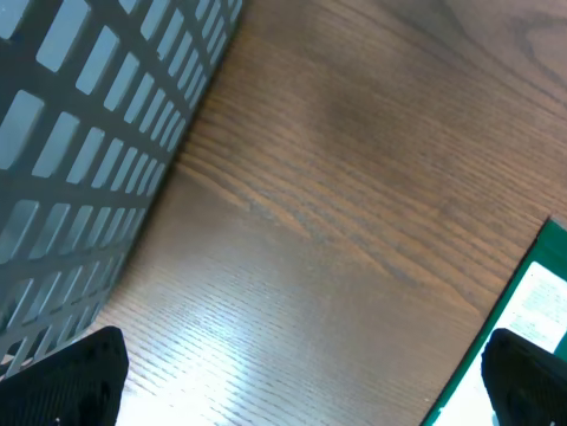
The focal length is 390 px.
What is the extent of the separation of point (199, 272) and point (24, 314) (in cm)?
15.9

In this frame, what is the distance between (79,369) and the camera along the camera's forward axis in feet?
0.261

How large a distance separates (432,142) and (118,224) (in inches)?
10.32

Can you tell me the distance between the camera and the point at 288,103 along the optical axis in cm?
34.2

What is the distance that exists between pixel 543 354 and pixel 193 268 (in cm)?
29.4

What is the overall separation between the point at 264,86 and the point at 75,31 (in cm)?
22.4

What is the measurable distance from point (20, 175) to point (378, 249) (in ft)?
0.867

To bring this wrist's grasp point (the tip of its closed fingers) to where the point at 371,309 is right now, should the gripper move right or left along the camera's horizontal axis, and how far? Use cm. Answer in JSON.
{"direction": "right", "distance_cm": 7.3}

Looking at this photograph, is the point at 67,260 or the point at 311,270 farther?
the point at 311,270

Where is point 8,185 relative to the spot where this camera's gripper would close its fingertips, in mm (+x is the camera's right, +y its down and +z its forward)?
(-98, -43, 40)

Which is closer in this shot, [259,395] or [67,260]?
[67,260]

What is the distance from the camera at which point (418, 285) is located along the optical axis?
32.8 cm

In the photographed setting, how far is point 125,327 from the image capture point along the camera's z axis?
13.27 inches

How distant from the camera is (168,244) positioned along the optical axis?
34.0 centimetres

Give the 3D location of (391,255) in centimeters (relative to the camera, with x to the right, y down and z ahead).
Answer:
(9.4, 3.7, 33.0)

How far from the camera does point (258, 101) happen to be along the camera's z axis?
1.127ft

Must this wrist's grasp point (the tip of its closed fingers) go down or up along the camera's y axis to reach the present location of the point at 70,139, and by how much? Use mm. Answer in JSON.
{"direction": "up", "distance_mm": 64}

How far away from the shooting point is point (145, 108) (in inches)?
8.42

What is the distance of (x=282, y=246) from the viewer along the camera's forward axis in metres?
0.335

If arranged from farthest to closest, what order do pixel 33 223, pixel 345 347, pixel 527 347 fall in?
pixel 345 347
pixel 33 223
pixel 527 347

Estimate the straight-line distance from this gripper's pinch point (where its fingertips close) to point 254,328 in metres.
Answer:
0.247

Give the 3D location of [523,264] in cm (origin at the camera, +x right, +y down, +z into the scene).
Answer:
(20.8, 4.5, 32.1)

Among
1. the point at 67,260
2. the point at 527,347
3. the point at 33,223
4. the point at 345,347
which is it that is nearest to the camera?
the point at 527,347

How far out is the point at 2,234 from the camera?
0.144 m

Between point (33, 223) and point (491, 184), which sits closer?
point (33, 223)

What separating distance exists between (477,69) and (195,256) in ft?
0.991

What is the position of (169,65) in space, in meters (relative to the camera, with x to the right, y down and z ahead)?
(-0.064, -0.083, 0.220)
